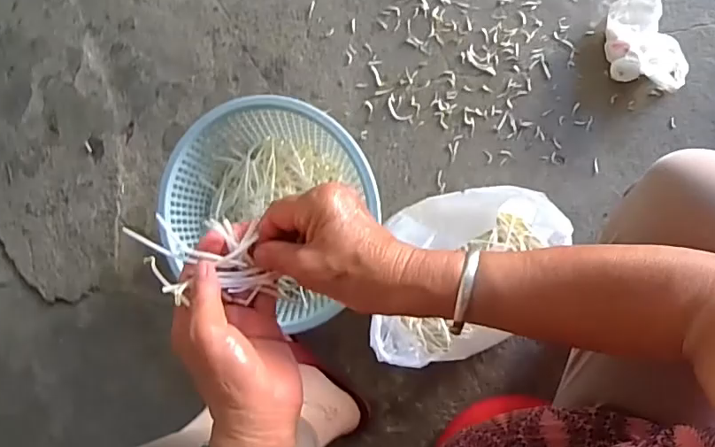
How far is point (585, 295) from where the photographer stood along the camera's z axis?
0.300 meters

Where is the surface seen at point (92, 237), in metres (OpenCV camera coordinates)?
(-0.444, 0.046, 0.827)

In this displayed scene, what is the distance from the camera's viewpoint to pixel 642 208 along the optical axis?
0.373 m

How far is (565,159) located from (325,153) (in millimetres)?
346

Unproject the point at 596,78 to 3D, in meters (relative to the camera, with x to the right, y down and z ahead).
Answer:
(0.362, -0.218, 0.750)

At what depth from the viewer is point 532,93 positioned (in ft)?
2.483

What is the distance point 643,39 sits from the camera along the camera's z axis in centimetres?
70.4

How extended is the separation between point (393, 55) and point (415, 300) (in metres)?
0.531

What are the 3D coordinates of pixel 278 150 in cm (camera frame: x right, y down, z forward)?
(-11.2, -9.6, 75.4)

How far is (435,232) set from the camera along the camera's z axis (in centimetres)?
63.3

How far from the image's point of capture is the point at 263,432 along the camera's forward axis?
1.054 ft

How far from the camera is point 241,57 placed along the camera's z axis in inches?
31.62

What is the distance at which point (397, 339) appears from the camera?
605mm

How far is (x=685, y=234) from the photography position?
34.1 centimetres
